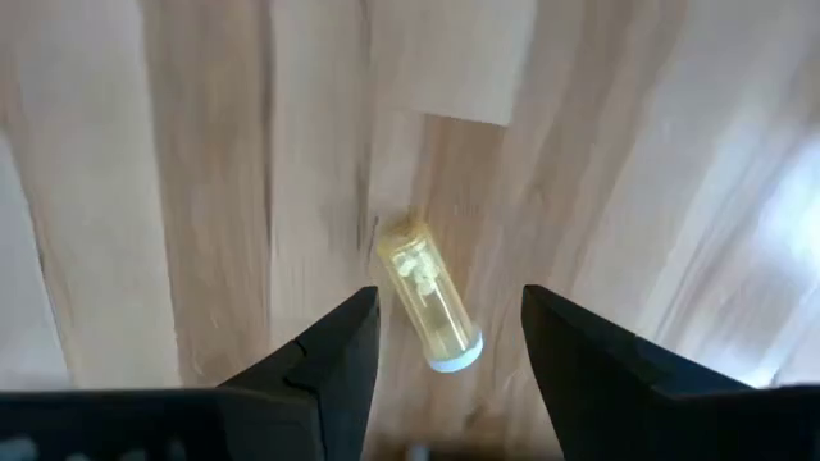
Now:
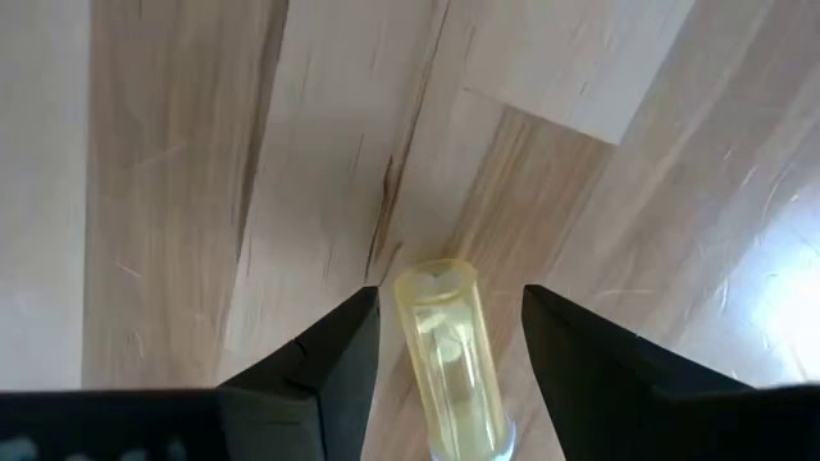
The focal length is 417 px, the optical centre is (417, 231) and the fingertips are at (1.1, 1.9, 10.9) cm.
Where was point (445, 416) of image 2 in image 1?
[433, 337]
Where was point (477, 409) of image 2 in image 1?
[453, 327]
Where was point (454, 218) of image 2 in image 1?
[409, 195]
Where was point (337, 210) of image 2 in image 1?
[330, 205]
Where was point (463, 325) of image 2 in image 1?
[429, 267]
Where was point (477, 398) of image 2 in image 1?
[452, 321]
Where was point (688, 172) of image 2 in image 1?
[561, 134]
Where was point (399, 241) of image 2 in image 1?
[375, 217]
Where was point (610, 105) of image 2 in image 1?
[494, 96]
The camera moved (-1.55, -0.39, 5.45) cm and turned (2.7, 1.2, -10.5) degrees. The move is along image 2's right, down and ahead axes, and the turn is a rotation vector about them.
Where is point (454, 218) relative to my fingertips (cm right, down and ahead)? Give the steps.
In image 1: (409, 195)
Lens distortion: small
With the camera's turn undone = (409, 195) rotated by (-2.7, -1.2, 10.5) degrees = (405, 213)
Disparity in x = 405 - 454 = -49 px
Pixels from centre = 405 - 417 = -12 px
Depth = (focal length * move right - pixels from centre * move ahead) / disparity = (417 * (-1.55) - (-12) * 5.45) / (-49) = (-646.35 - (-65.4)) / (-49) = -580.95 / (-49) = 11.9 cm
Right of the camera = (x - centre x) * depth / focal length = (454 - 417) * 11.9 / 417 = 1.1 cm
Down from the camera = (y - centre y) * depth / focal length = (218 - 231) * 11.9 / 417 = -0.4 cm
Offset = (right, down, depth) - fingertips = (1.1, -0.4, 11.9) - (1.1, 1.9, 10.9) = (0.0, -2.3, 1.0) cm
Between the fingers? no
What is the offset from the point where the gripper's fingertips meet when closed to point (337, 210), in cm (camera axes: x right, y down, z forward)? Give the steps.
In image 1: (330, 205)
Lens distortion: small, but the shift is too small to rely on once the turn is undone
Depth ≈ 11.8 cm
Right of the camera = (x - centre x) * depth / focal length = (337 - 417) * 11.8 / 417 = -2.3 cm
Down from the camera = (y - centre y) * depth / focal length = (210 - 231) * 11.8 / 417 = -0.6 cm
Offset = (right, down, depth) - fingertips = (-2.3, -0.6, 11.8) - (1.1, 1.9, 10.9) = (-3.4, -2.5, 0.9) cm
Between the fingers? no
